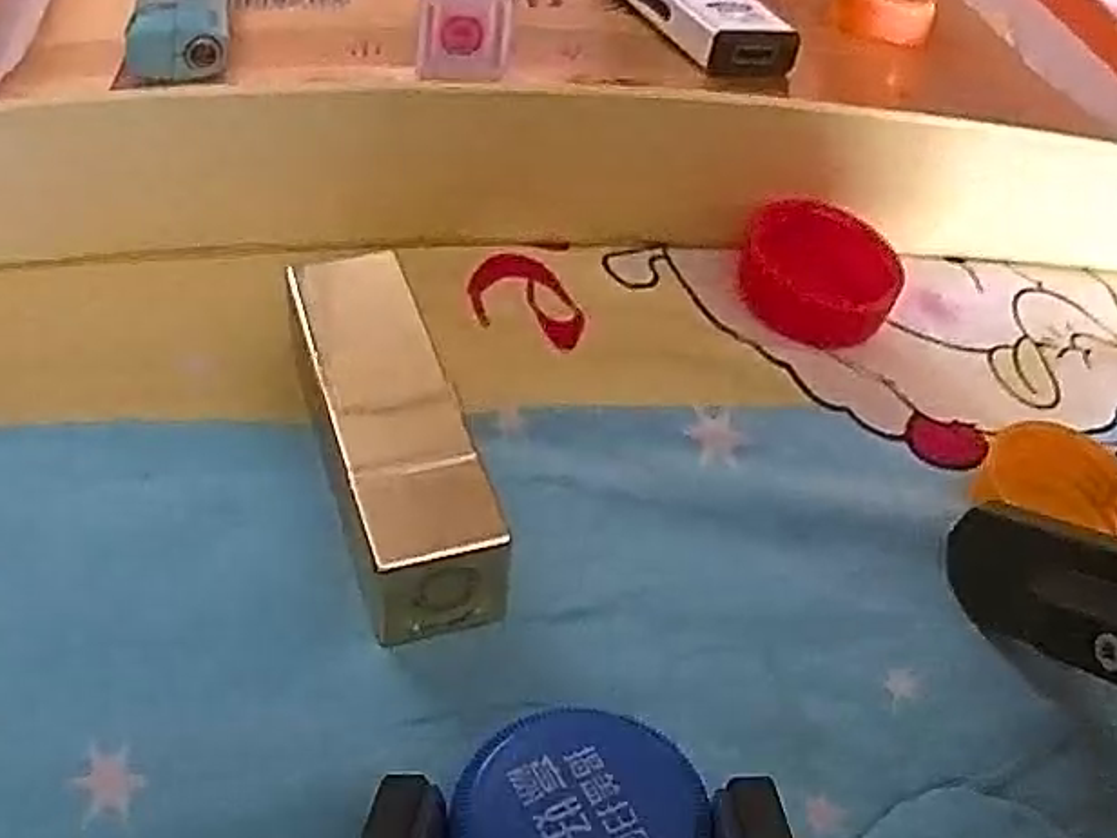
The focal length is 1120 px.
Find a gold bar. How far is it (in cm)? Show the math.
Position in the image: (428, 534)
Endpoints: (328, 461), (464, 424)
Span in pixels = √((464 − 328)² + (461 − 424)²) = 141 px
True span ≈ 1.9 cm
Distance = focal length × true span ÷ span in pixels = 1120 × 1.9 ÷ 141 = 15.1 cm
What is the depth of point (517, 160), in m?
0.189
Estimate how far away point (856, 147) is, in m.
0.200
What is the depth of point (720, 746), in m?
0.144
